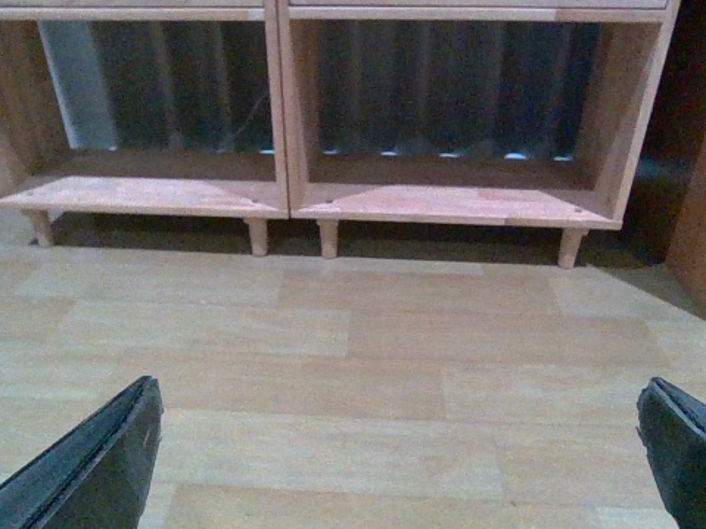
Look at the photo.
Distance, the point at (x=102, y=349) to the point at (x=296, y=27)? (Unit: inches) Return JSON. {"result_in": 23.8}
Distance, the point at (x=624, y=68) to the point at (x=400, y=305)? (Unit: inches) Return JSON. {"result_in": 21.9}
Distance, the point at (x=379, y=264) to the point at (x=283, y=30)? (Unit: inches) Return JSON. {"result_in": 18.0}
I want to know how far the point at (x=283, y=30) is from the camera. (Unit: inches) Return JSON. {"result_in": 35.8}
depth from camera for the point at (x=624, y=68)
(Unit: inches) Return JSON. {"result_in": 39.3}
Depth reading at the point at (x=296, y=27)? (Unit: inches) Return JSON. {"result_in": 37.4}
What's the z-distance of the point at (x=102, y=349) from the camera? (Unit: inches) Return JSON. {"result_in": 36.4}
camera to the point at (x=379, y=264) distance pls
(Unit: inches) Return JSON. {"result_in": 44.7}
